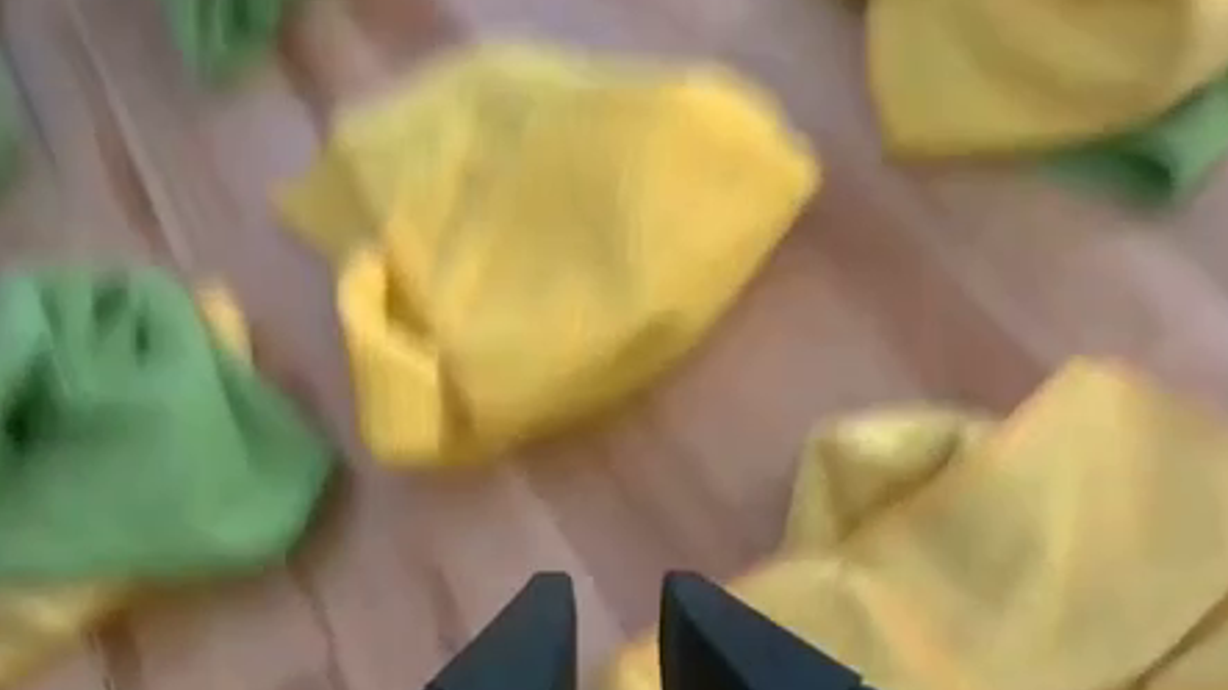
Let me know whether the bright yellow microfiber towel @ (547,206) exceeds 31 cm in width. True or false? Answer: false
